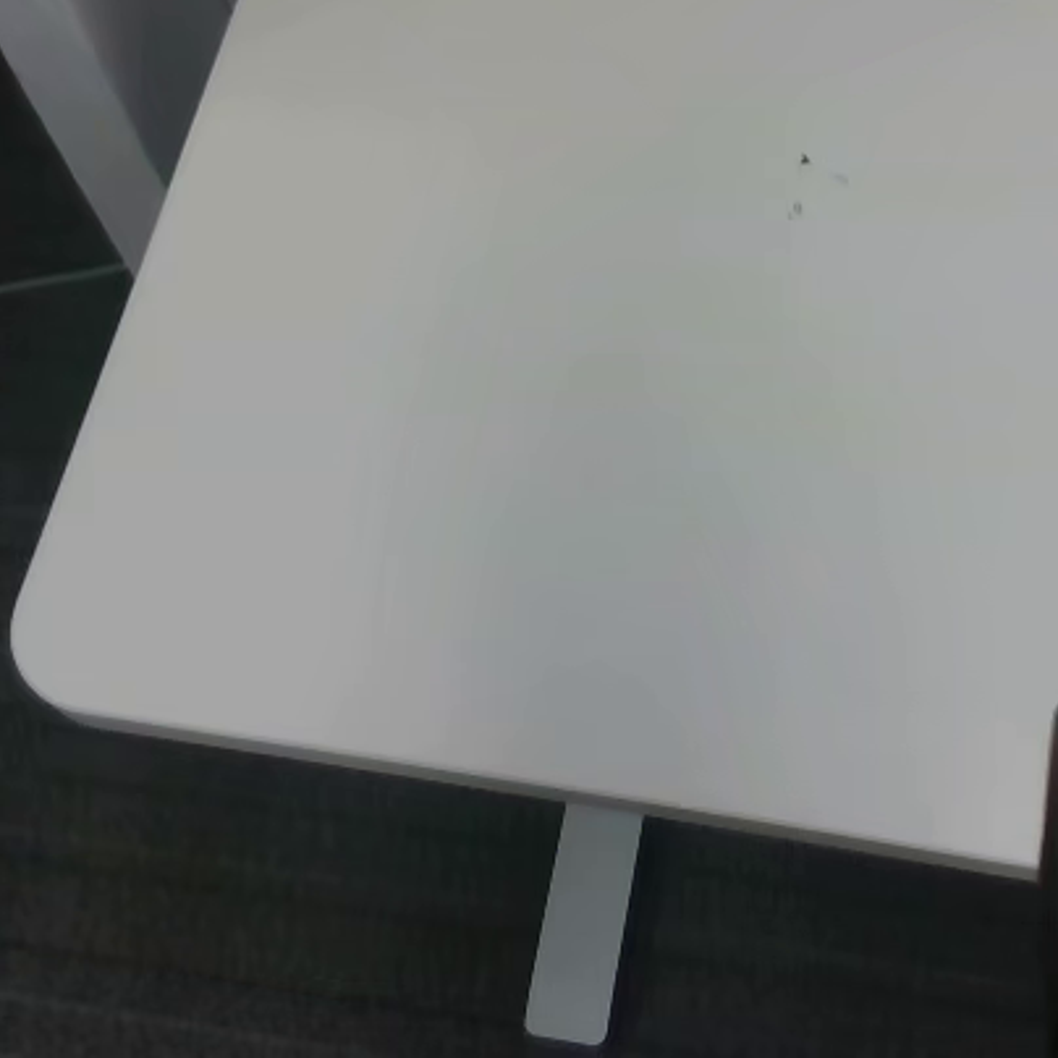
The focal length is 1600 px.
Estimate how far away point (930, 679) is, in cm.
49.0
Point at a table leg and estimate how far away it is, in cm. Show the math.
Pixel: (572, 978)
Endpoints: (544, 918), (622, 931)
Apparent size = √((622 − 544)² + (931 − 918)²) = 79 px
Actual size ≈ 6.6 cm
Depth = focal length × actual size ÷ apparent size = 1600 × 6.6 ÷ 79 = 133.7 cm
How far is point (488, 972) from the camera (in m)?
1.366
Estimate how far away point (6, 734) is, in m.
1.464
